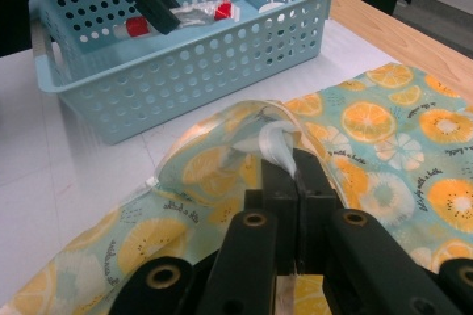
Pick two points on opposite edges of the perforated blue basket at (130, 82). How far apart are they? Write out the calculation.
Real size ≈ 23.1 cm
Edges: (37, 72), (279, 72)
Size in the image = 279 - 37 = 242 px
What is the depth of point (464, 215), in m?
0.216
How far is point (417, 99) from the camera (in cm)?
28.7
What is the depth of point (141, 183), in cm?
26.4
